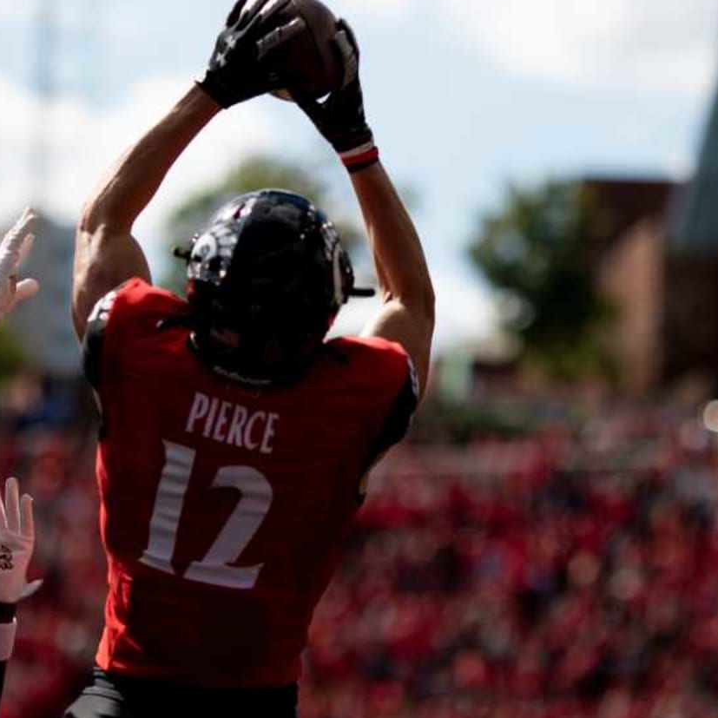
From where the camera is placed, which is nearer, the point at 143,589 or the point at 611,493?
the point at 143,589

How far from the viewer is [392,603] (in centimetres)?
4582

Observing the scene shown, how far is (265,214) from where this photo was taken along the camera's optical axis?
7276 mm

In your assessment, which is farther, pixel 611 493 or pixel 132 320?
pixel 611 493

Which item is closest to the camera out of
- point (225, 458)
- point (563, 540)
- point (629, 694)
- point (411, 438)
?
point (225, 458)

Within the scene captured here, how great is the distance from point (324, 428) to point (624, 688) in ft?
106

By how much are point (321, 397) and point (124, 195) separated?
0.70 meters

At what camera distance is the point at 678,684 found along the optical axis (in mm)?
38209

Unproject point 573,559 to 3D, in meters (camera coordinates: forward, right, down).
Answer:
(46.30, 2.41, 2.26)

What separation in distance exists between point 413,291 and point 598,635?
3318 centimetres

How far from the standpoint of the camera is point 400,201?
8.13 metres

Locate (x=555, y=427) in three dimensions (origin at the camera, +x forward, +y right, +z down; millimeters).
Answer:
(75399, 3595, 1257)

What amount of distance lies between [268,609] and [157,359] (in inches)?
19.1

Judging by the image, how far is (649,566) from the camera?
4483cm

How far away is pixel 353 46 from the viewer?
26.0 feet

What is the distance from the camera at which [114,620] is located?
736 cm

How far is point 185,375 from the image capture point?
7.19 meters

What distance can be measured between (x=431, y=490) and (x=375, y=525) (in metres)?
2.04

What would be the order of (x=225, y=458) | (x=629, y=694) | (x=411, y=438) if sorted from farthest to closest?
(x=411, y=438)
(x=629, y=694)
(x=225, y=458)

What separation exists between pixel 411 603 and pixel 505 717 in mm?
8299

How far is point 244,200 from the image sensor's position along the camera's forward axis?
7409mm

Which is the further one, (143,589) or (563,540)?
(563,540)

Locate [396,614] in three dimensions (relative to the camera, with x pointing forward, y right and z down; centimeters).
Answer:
(4451, 40, 276)
